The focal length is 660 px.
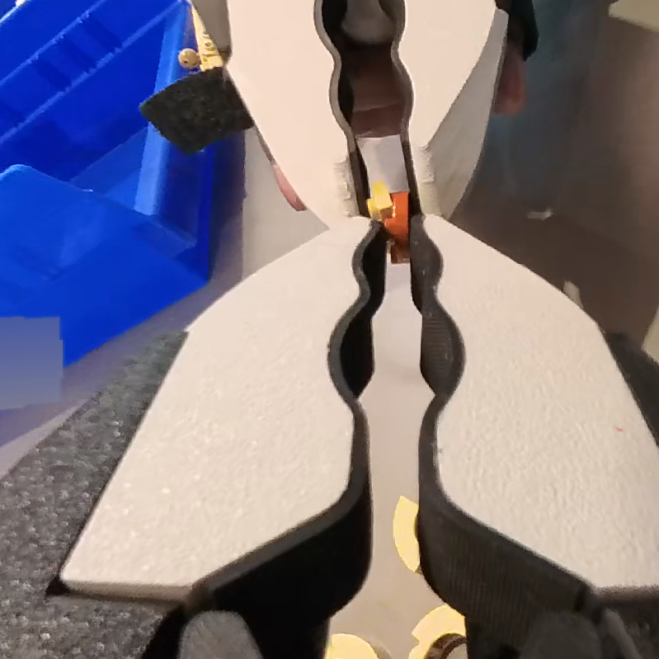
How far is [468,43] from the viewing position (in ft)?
0.467

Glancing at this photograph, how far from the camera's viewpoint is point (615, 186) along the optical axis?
0.213m

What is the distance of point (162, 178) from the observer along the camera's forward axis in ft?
1.009

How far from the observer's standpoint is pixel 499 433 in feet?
0.257

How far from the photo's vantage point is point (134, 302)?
0.339 m

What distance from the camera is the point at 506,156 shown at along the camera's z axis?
251mm

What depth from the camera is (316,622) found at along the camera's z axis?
79 mm

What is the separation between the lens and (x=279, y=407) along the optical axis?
0.084 m

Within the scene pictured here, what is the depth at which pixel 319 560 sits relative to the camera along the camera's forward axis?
0.072 m
